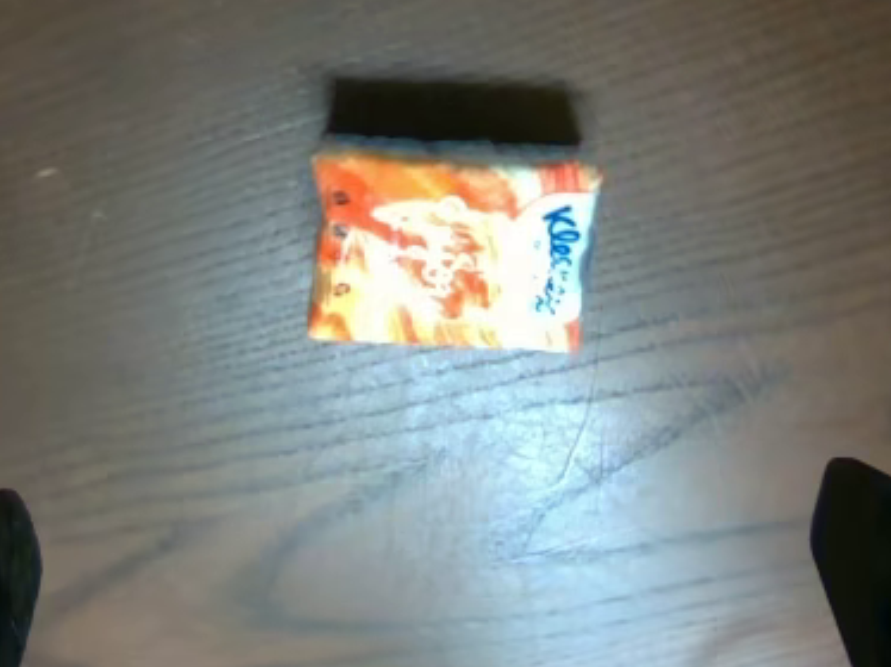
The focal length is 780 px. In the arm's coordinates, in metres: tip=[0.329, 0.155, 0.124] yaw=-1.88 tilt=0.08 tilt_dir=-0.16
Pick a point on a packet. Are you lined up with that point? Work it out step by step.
Packet: pixel (456, 237)
Spot straight below the gripper: (412, 251)
Gap right in the image ≈ 0.011 m
Gap up in the image ≈ 0.004 m
Image right, in the arm's axes = (cos(yaw), sin(yaw)) = (cos(-1.88), sin(-1.88)) = (-0.304, -0.953)
Image up, in the arm's axes = (-sin(yaw), cos(yaw)) = (0.953, -0.304)
Move = gap right · image right + gap up · image up = 0.011 · (-0.304, -0.953) + 0.004 · (0.953, -0.304) = (0.000, -0.012) m
Target = tip + move = (0.329, 0.155) + (0.000, -0.012) = (0.329, 0.143) m
Length of the move = √(0.000² + (-0.012)²) = 0.012 m
Lined up (within 0.02 m)? 0.012 < 0.02, so yes
